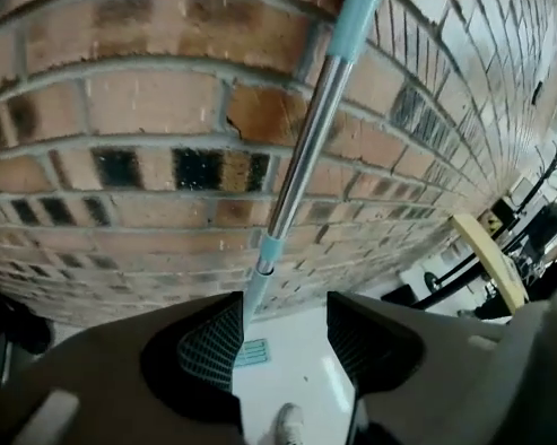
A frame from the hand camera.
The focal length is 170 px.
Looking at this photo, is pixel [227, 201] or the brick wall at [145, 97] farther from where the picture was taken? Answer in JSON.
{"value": "pixel [227, 201]"}
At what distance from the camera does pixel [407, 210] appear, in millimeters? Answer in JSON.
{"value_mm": 365}
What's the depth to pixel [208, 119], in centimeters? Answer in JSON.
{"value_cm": 12.0}
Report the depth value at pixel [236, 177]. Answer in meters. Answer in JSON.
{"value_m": 0.172}
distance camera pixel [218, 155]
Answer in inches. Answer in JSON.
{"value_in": 5.8}
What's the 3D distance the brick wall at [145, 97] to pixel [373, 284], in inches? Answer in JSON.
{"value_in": 53.4}
